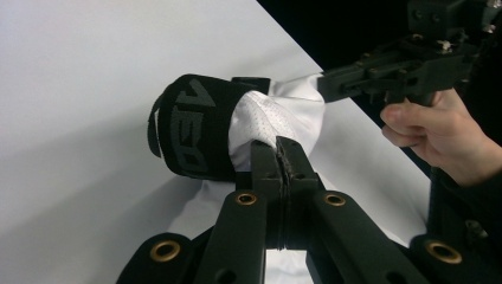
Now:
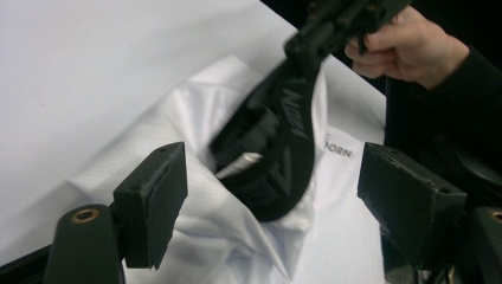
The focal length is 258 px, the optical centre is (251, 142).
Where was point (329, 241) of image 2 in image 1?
out of view
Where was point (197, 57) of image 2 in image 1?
hidden
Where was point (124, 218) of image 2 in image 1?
on the gripper
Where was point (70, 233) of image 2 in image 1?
on the gripper
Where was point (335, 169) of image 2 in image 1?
hidden
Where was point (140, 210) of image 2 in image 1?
on the gripper
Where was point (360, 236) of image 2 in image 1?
out of view
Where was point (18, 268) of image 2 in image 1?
on the gripper
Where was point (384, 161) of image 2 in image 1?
on the gripper
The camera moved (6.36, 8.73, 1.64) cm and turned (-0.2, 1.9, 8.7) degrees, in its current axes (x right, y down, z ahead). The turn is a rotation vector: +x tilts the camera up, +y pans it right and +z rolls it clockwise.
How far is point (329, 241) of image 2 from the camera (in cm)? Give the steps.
In image 1: out of view, so can't triangulate
Depth by eye ≈ 20.2 cm
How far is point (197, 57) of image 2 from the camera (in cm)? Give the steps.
In image 1: hidden, so can't triangulate
Depth by eye ≈ 26.5 cm
